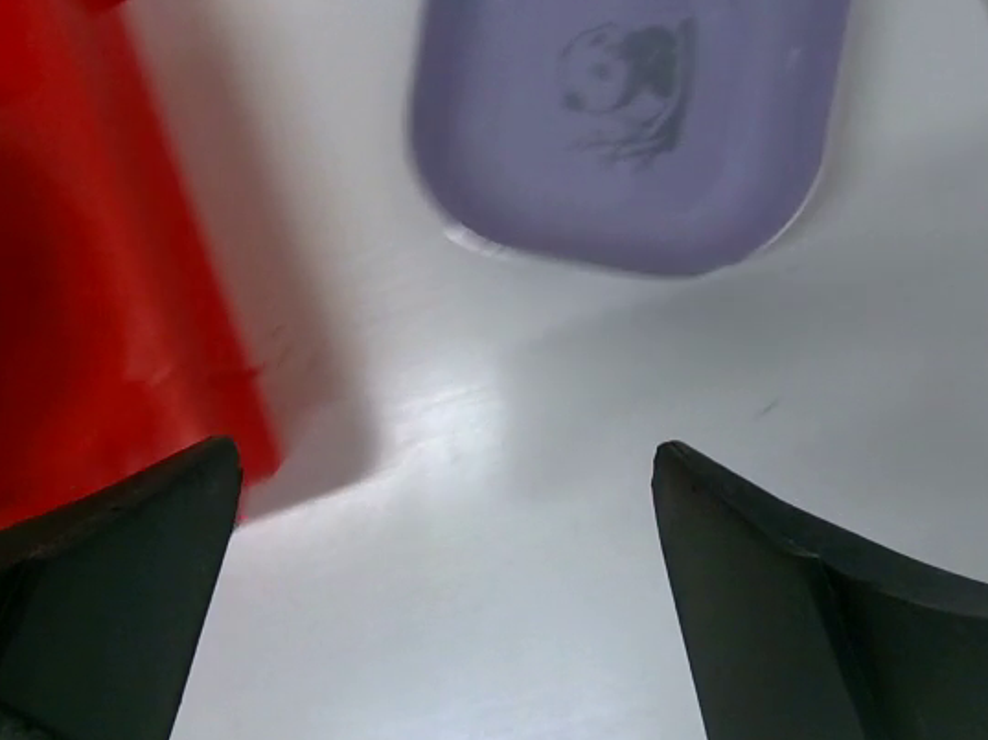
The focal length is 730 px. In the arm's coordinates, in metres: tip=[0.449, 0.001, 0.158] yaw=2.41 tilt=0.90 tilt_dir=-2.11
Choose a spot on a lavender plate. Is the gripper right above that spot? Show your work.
Lavender plate: at (624, 91)
Where the gripper would land: (545, 412)
Gap right in the picture ≈ 0.031 m
Gap up in the picture ≈ 0.122 m
Picture right, in the arm's axes = (cos(yaw), sin(yaw)) = (cos(2.41), sin(2.41)) = (-0.744, 0.668)
Picture up, in the arm's axes = (-sin(yaw), cos(yaw)) = (-0.668, -0.744)
Move = gap right · picture right + gap up · picture up = 0.031 · (-0.744, 0.668) + 0.122 · (-0.668, -0.744) = (-0.105, -0.070) m
Goal = tip + move = (0.449, 0.001) + (-0.105, -0.070) = (0.344, -0.069) m
Length of the move = √((-0.105)² + (-0.070)²) = 0.126 m
Lined up (within 0.02 m)? 0.126 ≥ 0.02, so no
